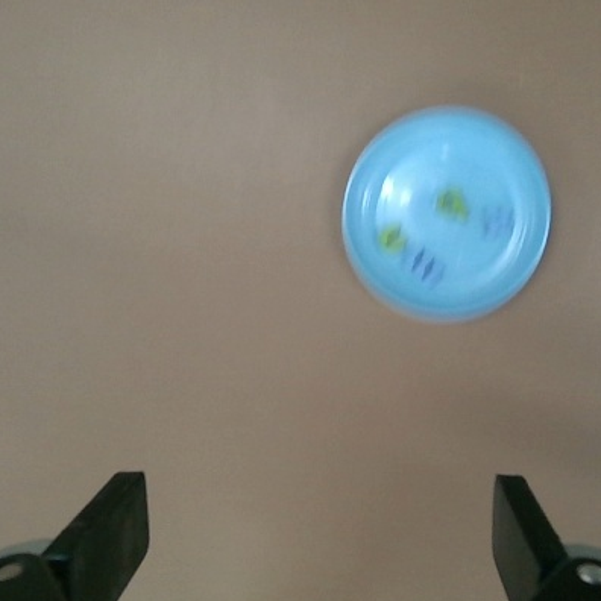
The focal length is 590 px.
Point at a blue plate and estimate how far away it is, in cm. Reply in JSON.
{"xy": [448, 196], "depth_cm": 58.6}
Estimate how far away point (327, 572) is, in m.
0.650
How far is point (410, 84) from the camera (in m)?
0.587
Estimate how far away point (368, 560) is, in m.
0.643
